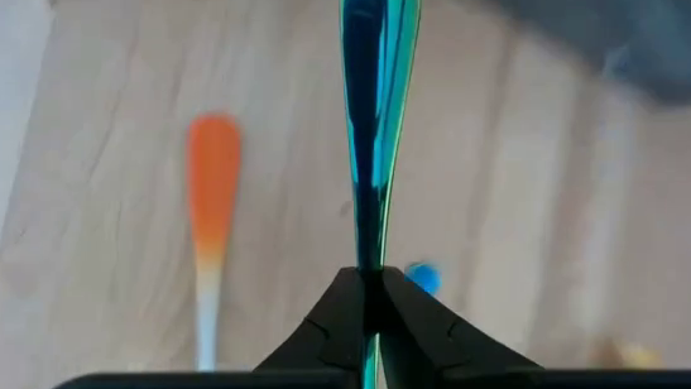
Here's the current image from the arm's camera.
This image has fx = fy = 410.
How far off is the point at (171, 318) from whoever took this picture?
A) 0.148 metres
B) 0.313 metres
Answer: A
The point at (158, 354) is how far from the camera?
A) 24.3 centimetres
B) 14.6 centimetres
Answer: B
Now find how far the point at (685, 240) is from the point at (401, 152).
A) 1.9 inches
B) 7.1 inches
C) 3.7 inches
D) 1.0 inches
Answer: B
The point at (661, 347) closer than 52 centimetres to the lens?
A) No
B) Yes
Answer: B
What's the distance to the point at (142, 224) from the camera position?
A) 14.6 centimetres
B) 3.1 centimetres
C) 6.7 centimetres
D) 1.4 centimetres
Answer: A
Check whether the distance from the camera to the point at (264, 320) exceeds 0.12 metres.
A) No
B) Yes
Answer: B
